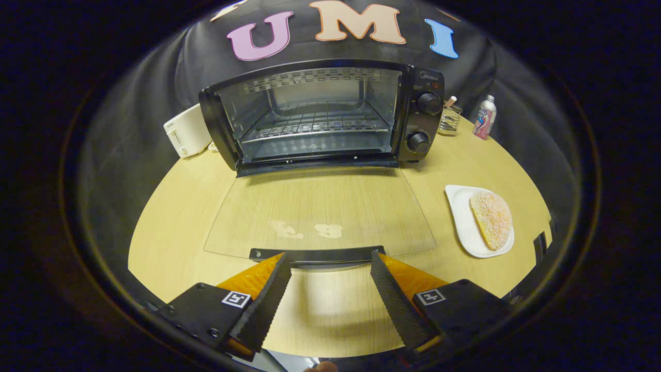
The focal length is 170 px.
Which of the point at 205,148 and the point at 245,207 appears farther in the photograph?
the point at 205,148

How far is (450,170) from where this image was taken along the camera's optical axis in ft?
0.858

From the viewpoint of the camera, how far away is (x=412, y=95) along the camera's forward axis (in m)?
0.161

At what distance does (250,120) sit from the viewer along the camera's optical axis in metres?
0.245

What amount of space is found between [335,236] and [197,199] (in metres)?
0.268

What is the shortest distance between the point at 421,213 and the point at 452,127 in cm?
34.4

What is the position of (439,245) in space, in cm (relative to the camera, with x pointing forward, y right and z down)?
(16.9, 12.8, 7.4)

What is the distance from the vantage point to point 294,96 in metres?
0.325

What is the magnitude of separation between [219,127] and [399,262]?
279 millimetres

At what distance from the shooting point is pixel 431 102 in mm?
157

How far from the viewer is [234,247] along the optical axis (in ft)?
0.600

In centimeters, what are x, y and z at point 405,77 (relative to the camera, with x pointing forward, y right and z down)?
(14.4, 8.5, -15.9)

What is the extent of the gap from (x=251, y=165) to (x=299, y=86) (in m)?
0.237

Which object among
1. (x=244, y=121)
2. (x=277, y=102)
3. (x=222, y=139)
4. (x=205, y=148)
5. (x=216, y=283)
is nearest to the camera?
(x=216, y=283)

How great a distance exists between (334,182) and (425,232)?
15.4cm

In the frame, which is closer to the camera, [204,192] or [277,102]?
[204,192]

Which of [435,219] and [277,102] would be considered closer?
[435,219]

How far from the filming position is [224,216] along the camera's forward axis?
0.218 meters

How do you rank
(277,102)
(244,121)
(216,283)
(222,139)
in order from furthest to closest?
(277,102) → (244,121) → (222,139) → (216,283)

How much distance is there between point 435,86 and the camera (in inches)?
5.66

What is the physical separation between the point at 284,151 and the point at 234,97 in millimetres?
136

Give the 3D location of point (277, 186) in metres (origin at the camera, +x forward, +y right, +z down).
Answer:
(0.259, -0.092, -0.011)

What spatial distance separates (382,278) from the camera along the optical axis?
4.31 inches
